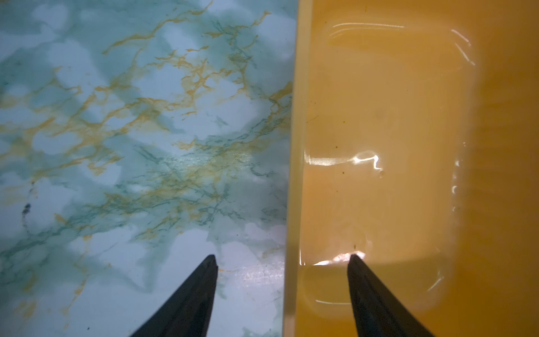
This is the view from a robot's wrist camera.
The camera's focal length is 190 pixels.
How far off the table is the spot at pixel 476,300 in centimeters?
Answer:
1.7 cm
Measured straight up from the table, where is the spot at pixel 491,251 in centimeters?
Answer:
1.7 cm
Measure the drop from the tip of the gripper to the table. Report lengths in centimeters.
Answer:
4.9 cm
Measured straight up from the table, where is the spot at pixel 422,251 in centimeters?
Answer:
0.0 cm
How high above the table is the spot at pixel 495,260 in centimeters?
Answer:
2.1 cm
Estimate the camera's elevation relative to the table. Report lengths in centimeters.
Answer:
13.6 cm
